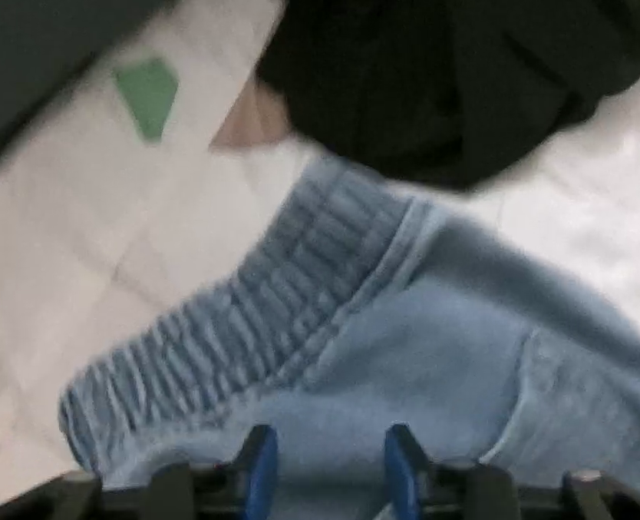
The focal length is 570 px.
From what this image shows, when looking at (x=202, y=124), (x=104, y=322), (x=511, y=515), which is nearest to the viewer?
(x=511, y=515)

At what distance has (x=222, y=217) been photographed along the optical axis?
0.301m

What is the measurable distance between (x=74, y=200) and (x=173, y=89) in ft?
0.294

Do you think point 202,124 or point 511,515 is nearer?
point 511,515

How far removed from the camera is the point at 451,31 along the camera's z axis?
0.297 meters

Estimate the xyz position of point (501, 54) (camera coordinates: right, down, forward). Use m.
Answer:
(0.101, -0.117, 0.292)

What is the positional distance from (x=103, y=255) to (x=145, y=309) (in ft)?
0.128

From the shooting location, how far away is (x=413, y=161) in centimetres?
31.3

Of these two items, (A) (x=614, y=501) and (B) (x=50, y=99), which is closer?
(A) (x=614, y=501)

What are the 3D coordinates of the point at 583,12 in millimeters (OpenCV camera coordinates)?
(160, -155, 297)

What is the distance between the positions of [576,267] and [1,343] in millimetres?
308

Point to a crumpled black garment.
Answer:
[451,31]

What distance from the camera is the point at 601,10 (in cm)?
30.1

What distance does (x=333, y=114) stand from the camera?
0.317 meters

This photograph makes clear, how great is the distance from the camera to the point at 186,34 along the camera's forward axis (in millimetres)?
328

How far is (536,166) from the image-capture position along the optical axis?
311 millimetres

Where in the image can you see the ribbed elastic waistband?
(259, 293)

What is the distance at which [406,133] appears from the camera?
1.014 ft

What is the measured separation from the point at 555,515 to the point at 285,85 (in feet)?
0.948
